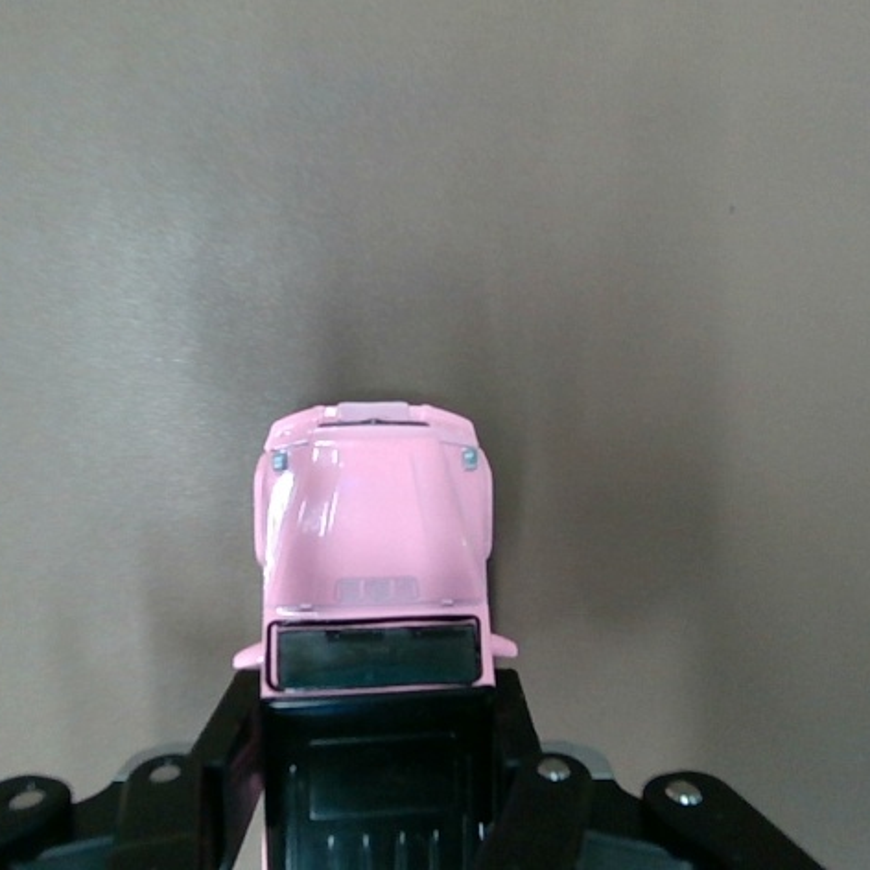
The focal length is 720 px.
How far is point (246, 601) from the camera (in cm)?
17.9
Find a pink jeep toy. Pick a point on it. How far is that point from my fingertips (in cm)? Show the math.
Where the fingertips would meet: pixel (375, 705), depth ≈ 16.4 cm
Pink jeep toy: pixel (371, 491), depth ≈ 14.6 cm
Ahead = object depth − fingertip depth = 14.6 − 16.4 = -1.8 cm
Right of the fingertips ≈ 0.0 cm
Down from the fingertips ≈ -5.1 cm
Straight-line distance = √(ahead² + right² + down²) = √((-1.8)² + 0.0² + (-5.1)²) = 5.4 cm
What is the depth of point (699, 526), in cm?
19.1
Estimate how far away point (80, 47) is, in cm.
16.5
